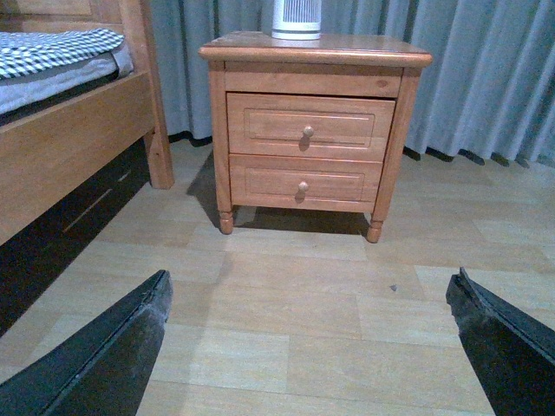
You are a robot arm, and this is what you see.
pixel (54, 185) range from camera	618 millimeters
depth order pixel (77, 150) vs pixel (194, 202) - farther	Pixel (194, 202)
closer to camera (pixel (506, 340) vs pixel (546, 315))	Pixel (506, 340)
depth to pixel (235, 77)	726 millimeters
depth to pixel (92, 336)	72 millimeters
